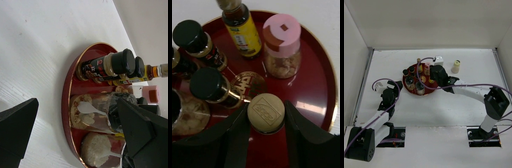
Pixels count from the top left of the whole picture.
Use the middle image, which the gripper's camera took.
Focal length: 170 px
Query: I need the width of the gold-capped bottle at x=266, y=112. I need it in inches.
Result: About 1.0 inches
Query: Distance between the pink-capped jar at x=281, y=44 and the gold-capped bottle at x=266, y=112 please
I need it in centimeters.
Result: About 10.6 centimeters
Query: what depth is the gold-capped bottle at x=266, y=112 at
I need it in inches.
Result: About 4.7 inches
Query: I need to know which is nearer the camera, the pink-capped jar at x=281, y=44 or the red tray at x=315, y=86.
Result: The pink-capped jar
